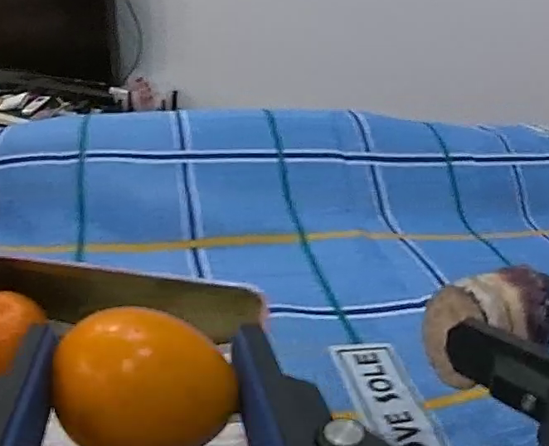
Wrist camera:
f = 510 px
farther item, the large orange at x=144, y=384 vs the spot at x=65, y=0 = spot at x=65, y=0
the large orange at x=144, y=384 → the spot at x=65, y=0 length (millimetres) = 1879
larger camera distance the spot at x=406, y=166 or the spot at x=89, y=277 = spot at x=406, y=166
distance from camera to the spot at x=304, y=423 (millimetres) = 86
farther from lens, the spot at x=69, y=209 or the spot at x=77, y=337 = spot at x=69, y=209
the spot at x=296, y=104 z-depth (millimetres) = 1557
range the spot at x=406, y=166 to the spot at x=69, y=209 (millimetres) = 276
